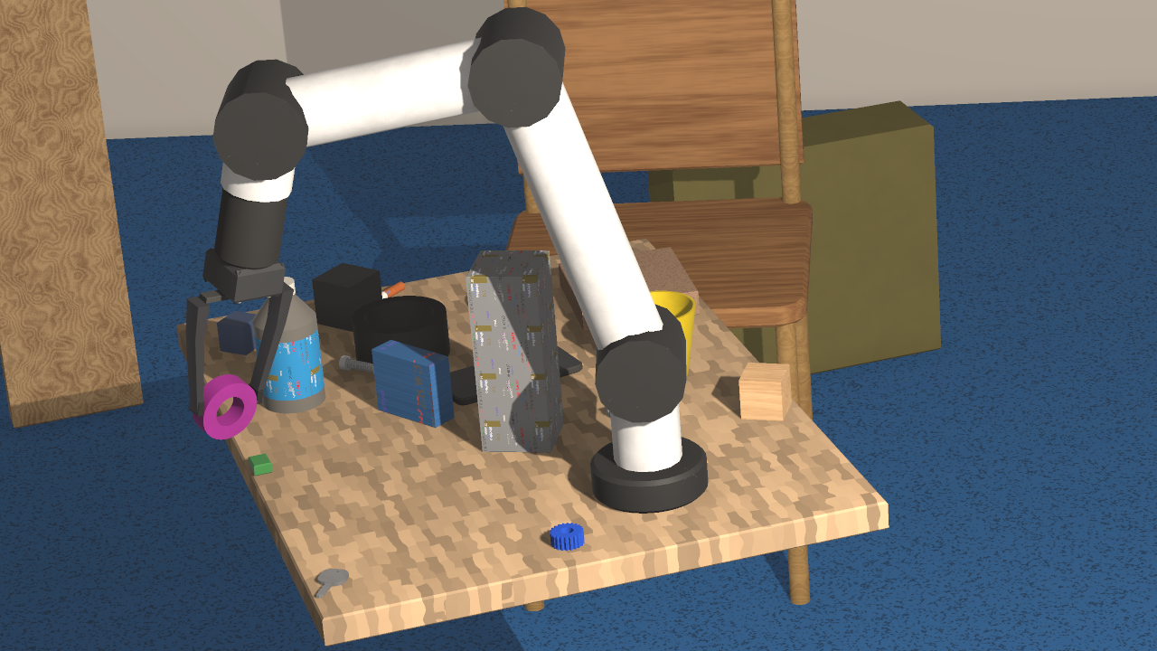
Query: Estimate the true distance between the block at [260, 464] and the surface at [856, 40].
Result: 3.29m.
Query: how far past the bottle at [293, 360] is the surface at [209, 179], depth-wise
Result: 2.95m.
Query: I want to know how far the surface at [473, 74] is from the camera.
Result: 2.98m.
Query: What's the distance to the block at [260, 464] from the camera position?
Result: 3.29m.
